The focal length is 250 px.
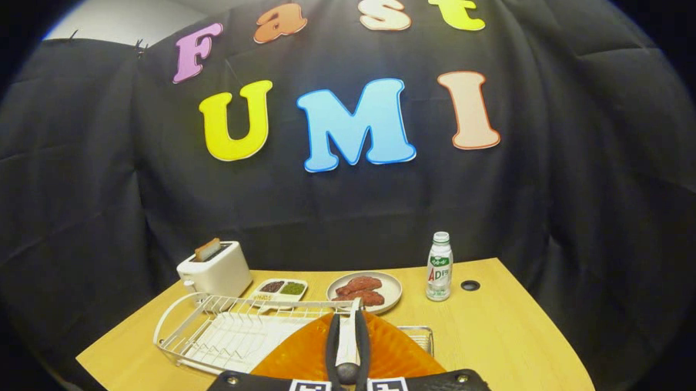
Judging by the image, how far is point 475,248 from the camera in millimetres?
755

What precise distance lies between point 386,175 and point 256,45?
2.402 feet

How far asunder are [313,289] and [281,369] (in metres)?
0.666

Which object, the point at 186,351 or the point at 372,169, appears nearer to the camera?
the point at 186,351

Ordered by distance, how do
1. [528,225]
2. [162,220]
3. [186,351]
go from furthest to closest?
[162,220], [528,225], [186,351]

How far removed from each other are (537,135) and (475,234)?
0.465 m

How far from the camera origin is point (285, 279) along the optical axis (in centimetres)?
73.1

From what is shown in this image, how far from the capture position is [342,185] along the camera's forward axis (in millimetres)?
781

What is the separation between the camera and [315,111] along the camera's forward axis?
0.752 metres

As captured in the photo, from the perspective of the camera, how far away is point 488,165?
71.0 cm

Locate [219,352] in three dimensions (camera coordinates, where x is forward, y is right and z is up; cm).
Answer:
(39.2, -28.5, -38.4)

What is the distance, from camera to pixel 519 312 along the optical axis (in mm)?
421

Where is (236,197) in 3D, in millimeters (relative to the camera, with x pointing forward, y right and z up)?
(830, -392, -3)

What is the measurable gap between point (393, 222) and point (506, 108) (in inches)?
23.30

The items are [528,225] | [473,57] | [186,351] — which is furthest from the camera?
[528,225]

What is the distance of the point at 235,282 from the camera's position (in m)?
0.663

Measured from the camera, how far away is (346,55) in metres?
0.711

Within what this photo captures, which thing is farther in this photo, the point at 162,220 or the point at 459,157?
the point at 162,220

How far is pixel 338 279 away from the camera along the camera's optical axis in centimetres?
68.3

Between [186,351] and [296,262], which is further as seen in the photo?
[296,262]

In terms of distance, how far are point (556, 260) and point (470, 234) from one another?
390mm

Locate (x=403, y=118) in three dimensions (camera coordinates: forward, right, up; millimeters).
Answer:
(722, 168, 269)

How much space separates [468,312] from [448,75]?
0.782 m
